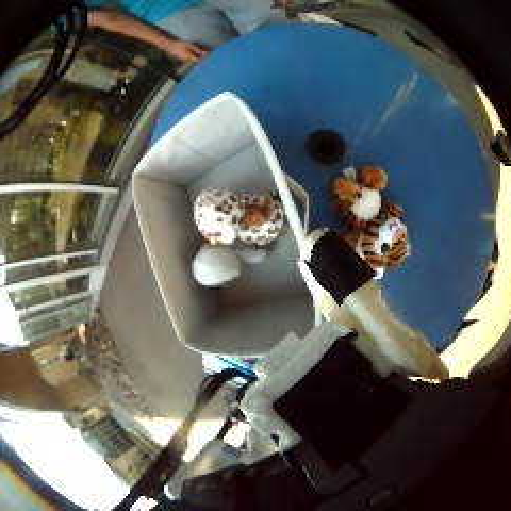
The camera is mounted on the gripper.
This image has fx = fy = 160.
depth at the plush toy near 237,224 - 238 millimetres.
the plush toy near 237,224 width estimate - 113 millimetres.
